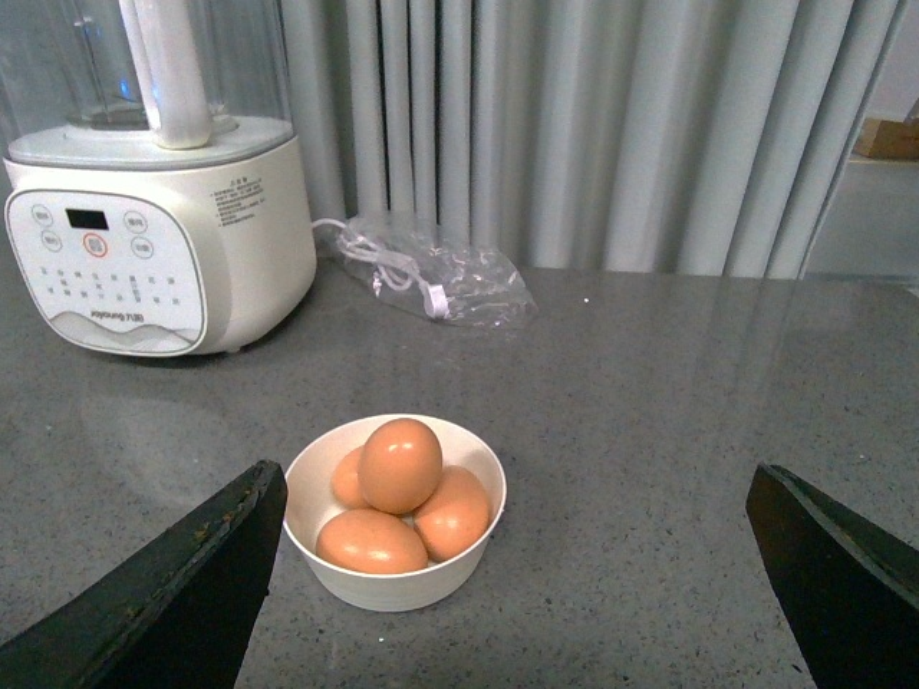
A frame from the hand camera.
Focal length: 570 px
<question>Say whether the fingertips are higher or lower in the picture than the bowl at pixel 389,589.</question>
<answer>higher</answer>
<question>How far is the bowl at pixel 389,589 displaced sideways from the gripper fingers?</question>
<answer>4.1 cm to the left</answer>
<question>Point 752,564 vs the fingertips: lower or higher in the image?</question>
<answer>lower</answer>
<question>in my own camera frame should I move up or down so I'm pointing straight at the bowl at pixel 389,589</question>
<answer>down</answer>
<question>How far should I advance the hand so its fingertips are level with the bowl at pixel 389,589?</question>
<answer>about 10.0 cm</answer>
